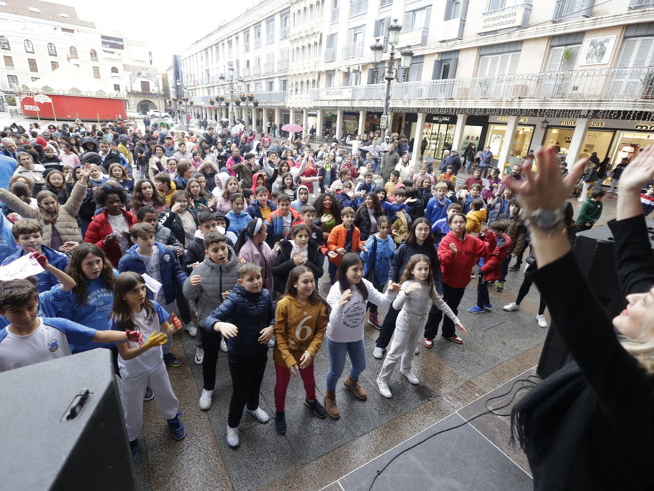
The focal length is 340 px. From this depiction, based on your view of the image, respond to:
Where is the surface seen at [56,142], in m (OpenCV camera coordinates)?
(-10.69, -4.06, 12.89)

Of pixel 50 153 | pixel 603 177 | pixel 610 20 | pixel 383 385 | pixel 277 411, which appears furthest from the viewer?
pixel 603 177

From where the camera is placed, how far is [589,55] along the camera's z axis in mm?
15121

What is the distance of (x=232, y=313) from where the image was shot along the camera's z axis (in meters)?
3.13

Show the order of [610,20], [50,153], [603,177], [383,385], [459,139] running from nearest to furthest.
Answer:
[383,385] → [50,153] → [610,20] → [603,177] → [459,139]

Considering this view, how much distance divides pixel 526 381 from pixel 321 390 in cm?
267

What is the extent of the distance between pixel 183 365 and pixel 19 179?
429 centimetres

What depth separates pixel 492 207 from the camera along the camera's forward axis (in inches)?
318

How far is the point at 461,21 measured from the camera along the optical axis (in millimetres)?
19576

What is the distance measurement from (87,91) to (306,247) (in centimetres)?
4966

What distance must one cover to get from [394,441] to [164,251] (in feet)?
11.2

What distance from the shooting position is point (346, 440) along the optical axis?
3.42m

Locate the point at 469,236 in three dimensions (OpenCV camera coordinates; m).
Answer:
(2.05, -0.13, 4.91)

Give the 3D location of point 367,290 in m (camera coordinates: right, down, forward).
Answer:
(0.44, 0.50, 3.73)

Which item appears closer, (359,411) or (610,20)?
(359,411)

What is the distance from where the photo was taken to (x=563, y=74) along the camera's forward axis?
15388mm

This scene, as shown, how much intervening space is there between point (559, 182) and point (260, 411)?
3.47 m

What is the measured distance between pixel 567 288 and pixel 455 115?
77.3ft

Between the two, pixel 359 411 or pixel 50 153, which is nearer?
pixel 359 411

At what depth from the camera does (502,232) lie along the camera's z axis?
232 inches

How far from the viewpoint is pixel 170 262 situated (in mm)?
4167

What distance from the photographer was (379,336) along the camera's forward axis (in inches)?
188

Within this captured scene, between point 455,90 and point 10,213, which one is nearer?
point 10,213
